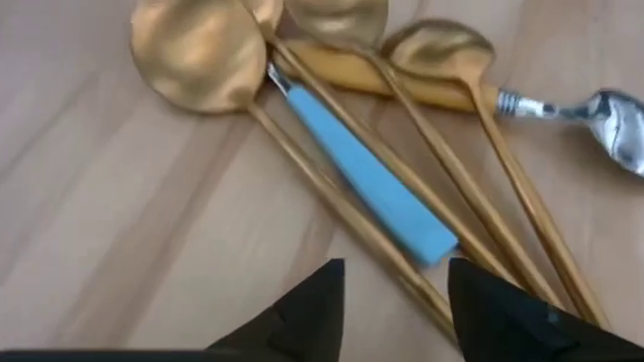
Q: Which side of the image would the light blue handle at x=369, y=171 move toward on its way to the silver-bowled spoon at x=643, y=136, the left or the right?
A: right
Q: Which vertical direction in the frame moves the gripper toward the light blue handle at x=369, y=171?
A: up
